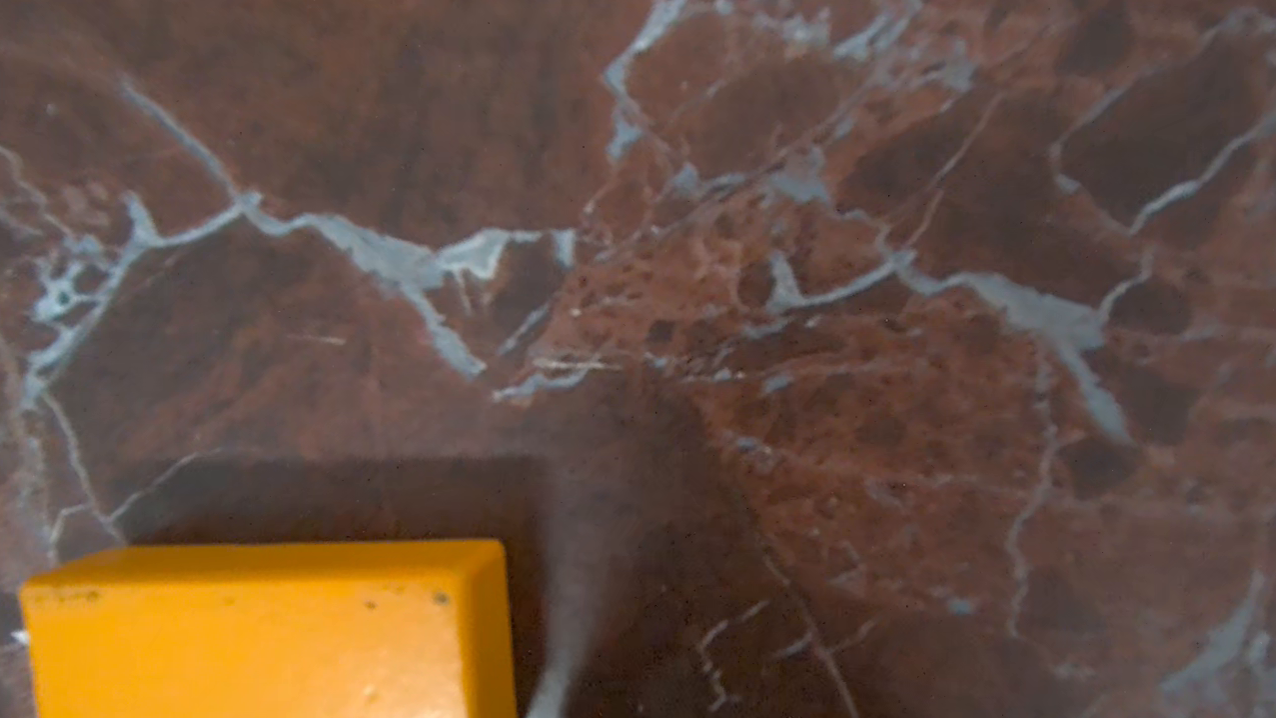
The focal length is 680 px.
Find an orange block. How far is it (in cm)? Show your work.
Location: (235, 673)
Edges: (34, 680), (511, 669)
Size in pixels = sqrt((511 - 34)^2 + (680 - 669)^2) = 477 px
True size: about 6.0 cm
Depth = focal length * true size / size in pixels = 680 * 6.0 / 477 = 8.6 cm
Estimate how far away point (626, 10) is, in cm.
8.9
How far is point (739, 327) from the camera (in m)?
0.092
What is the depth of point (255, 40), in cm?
9.1
